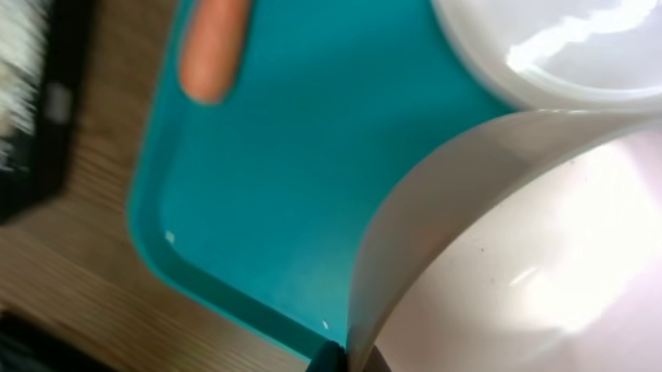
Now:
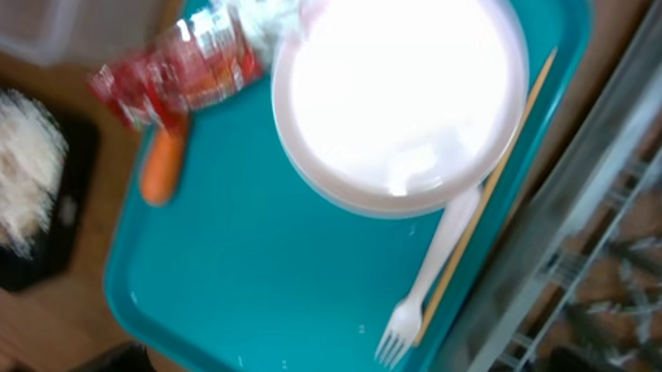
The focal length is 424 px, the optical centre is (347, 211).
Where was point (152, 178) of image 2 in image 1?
[199, 59]
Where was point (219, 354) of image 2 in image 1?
[290, 311]
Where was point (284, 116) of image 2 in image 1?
out of view
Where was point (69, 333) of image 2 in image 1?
[75, 273]
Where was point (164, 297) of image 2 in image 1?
[211, 234]
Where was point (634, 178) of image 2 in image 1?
out of view
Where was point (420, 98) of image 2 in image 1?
out of view
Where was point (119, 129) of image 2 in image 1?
out of view
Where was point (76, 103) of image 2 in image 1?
out of view
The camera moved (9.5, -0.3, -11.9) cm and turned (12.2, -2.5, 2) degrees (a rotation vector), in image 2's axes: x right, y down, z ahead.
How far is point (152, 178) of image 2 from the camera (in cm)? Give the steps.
Same point in image 1: (199, 59)
Lens distortion: small
Without the rotation = (199, 59) rotated by (-12.2, 2.5, -2) degrees = (223, 161)
Disparity in x = 223 − 152 = 71 px
Pixels from centre = 223 − 347 = -124 px
Depth = (focal length × move right − pixels from centre × move ahead) / disparity = (424 × 9.5 − (-124) × (-11.9)) / 71 = (4028 − 1475.6) / 71 = 2552.4 / 71 = 35.9 cm
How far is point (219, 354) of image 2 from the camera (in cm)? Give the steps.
Same point in image 1: (290, 311)
Lens distortion: small
Without the rotation = (290, 311) rotated by (-12.2, 2.5, -2) degrees = (311, 414)
Disparity in x = 311 − 219 = 92 px
Pixels from centre = 311 − 347 = -36 px
Depth = (focal length × move right − pixels from centre × move ahead) / disparity = (424 × 9.5 − (-36) × (-11.9)) / 92 = (4028 − 428.4) / 92 = 3599.6 / 92 = 39.1 cm
